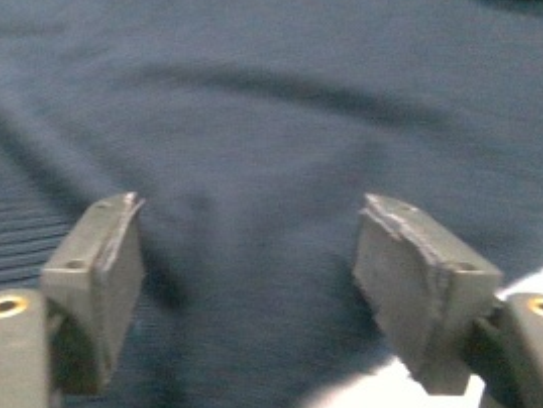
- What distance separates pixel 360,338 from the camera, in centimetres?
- Somewhere near 12 cm.
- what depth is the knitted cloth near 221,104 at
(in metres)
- Roughly 0.19 m.
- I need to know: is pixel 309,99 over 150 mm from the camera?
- yes
